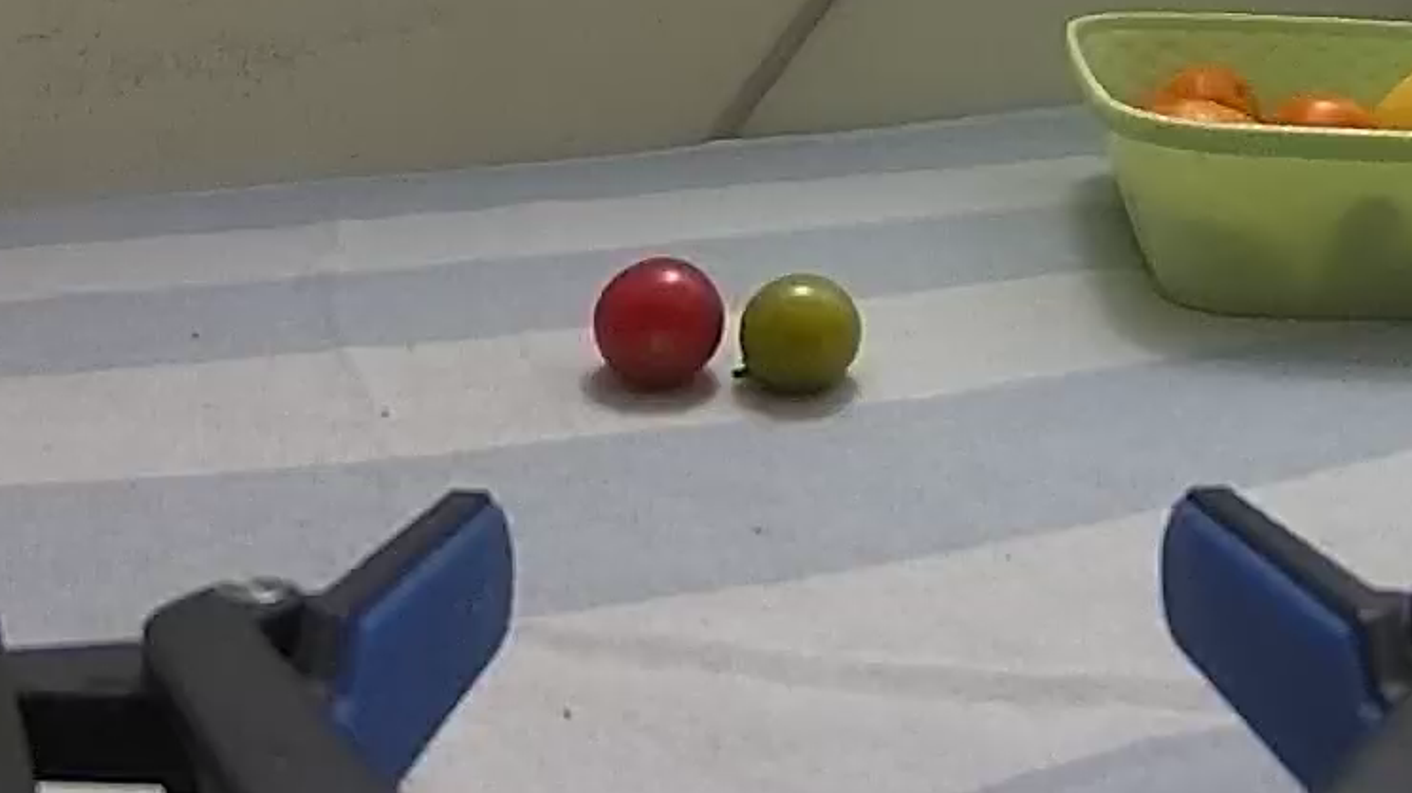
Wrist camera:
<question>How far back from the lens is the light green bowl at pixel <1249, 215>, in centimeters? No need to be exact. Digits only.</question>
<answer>35</answer>
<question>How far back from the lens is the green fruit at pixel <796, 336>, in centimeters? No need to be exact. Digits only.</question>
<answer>31</answer>
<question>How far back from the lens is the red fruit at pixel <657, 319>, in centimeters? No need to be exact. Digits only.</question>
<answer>31</answer>
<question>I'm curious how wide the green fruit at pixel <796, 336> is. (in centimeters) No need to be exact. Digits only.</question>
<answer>3</answer>
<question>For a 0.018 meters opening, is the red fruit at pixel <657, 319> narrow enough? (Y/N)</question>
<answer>N</answer>
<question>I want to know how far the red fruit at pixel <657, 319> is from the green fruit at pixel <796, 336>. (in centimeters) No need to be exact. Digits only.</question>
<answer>3</answer>
